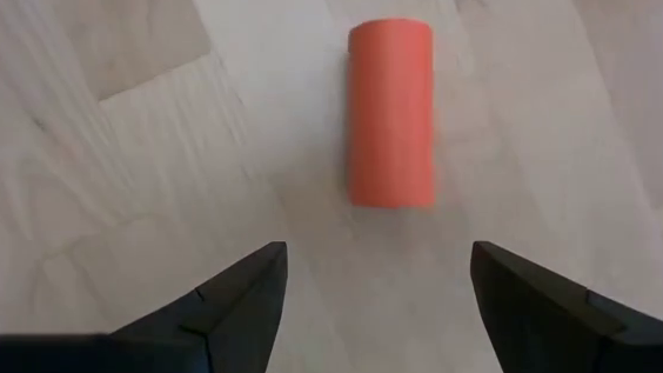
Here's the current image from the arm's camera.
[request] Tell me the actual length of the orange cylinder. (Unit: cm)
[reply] 5.9
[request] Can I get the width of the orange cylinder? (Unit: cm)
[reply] 2.7
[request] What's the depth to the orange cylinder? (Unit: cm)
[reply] 12.0
